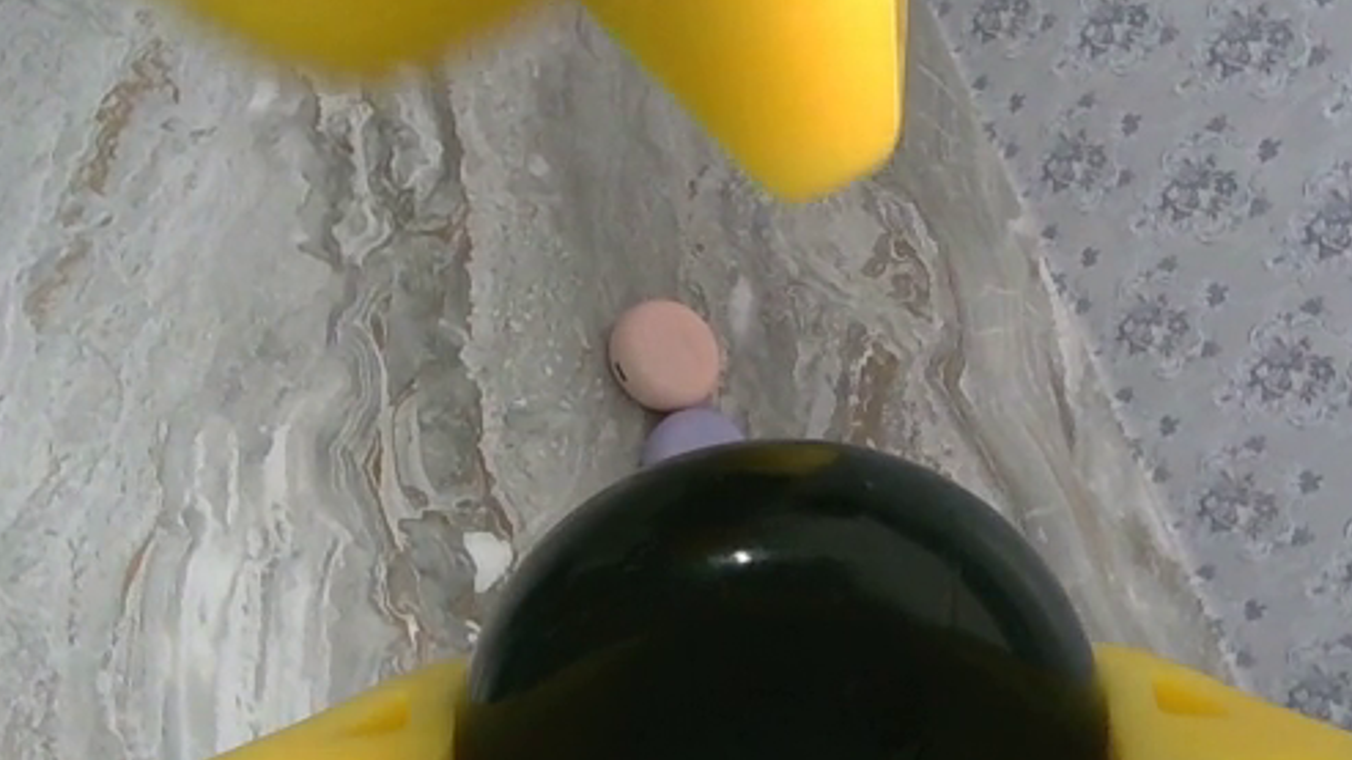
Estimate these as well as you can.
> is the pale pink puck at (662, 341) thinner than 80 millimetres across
yep
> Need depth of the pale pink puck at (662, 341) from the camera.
0.454 metres
